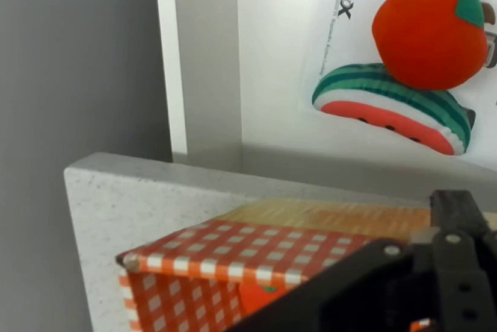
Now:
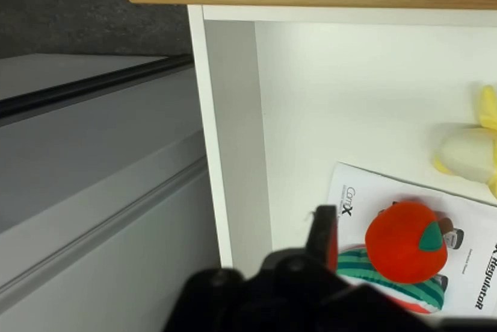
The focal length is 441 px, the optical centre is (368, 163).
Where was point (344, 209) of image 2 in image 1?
[341, 8]
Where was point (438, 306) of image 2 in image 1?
[463, 142]
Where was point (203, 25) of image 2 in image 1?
out of view
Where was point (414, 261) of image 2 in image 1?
[449, 31]
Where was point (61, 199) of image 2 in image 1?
out of view
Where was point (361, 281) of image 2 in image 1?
[362, 93]
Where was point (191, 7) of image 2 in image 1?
out of view
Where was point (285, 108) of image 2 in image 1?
out of view
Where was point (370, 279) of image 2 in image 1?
[375, 90]
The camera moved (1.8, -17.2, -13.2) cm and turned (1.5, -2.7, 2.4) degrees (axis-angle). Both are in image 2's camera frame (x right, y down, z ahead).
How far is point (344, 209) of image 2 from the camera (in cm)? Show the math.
Same point in image 1: (341, 8)
Lens distortion: small
Corrected for the turn = (341, 8) rotated by (-1.5, 2.7, -2.4) degrees = (356, 22)
Disparity in y = 22 − 209 = -187 px
Pixels from centre = 22 − 163 = -141 px
Depth = (focal length × move down − pixels from centre × move ahead) / disparity = (441 × (-17.2) − (-141) × (-13.2)) / (-187) = (-7585.2 − 1861.2) / (-187) = -9446.4 / (-187) = 50.5 cm
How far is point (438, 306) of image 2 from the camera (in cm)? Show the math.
Same point in image 1: (463, 142)
Lens distortion: small
Corrected for the turn = (463, 142) rotated by (-1.5, 2.7, -2.4) degrees = (484, 149)
Disparity in y = 149 − 306 = -157 px
Pixels from centre = 149 − 163 = -14 px
Depth = (focal length × move down − pixels from centre × move ahead) / disparity = (441 × (-17.2) − (-14) × (-13.2)) / (-157) = (-7585.2 − 184.8) / (-157) = -7770 / (-157) = 49.5 cm
